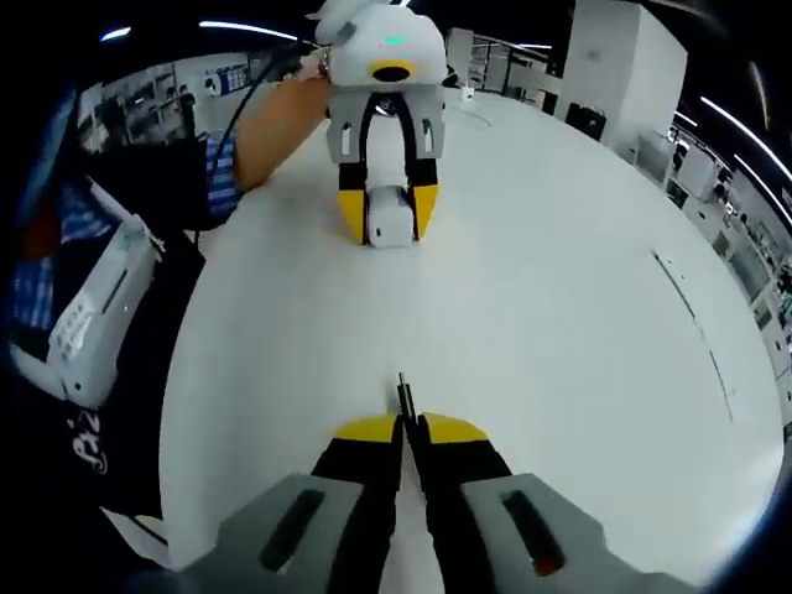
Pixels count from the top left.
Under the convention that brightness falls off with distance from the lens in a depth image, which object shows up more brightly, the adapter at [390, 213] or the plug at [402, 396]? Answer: the plug
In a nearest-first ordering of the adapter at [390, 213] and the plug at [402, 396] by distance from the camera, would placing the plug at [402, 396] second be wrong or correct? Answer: wrong
